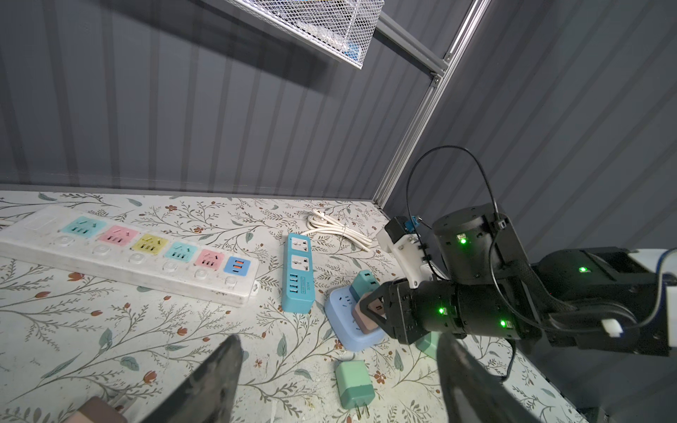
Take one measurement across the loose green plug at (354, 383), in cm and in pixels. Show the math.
Real size ≈ 4.6 cm
Edges: (337, 387), (371, 380)
Size in the image = sqrt((371 - 337)^2 + (387 - 380)^2) = 35 px
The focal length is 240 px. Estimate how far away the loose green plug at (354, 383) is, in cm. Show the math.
Depth = focal length * real size / size in the image = 240 * 4.6 / 35 = 31.5 cm
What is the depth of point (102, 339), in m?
0.269
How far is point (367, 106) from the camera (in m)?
0.685
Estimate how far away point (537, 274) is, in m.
0.245
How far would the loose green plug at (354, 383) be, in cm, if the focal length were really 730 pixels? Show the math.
Depth = focal length * real size / size in the image = 730 * 4.6 / 35 = 95.9 cm
